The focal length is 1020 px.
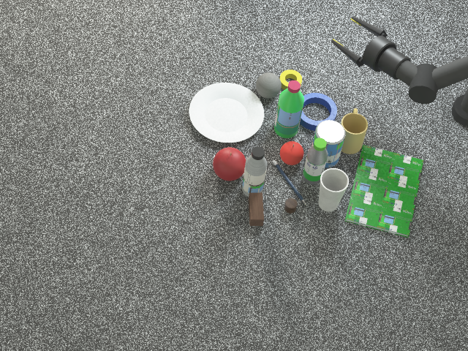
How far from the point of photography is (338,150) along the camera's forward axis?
2508 mm

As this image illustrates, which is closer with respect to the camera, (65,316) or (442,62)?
(65,316)

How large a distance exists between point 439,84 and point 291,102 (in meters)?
0.360

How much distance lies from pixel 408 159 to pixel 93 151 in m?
0.796

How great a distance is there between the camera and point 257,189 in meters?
2.466

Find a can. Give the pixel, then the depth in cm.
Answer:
(332,140), 247.4 cm

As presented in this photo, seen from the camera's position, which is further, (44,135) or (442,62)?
(442,62)

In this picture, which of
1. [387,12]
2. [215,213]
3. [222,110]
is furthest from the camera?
[387,12]

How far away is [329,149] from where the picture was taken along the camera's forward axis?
2.489 metres

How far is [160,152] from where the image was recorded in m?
2.552

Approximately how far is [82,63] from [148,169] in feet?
1.238

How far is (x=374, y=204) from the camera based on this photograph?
2498mm

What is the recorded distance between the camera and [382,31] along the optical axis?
2495 millimetres

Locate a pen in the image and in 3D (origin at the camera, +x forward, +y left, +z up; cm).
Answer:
(289, 181), at (252.1, -13.7, -1.5)

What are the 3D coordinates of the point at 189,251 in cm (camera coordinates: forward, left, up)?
(240.2, 10.6, -17.9)

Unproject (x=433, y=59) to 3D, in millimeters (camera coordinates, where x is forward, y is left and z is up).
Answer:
(2785, -546, 317)

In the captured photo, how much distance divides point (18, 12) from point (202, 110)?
1.950 ft

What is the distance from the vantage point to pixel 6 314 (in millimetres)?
2280

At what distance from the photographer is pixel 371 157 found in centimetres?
257.5
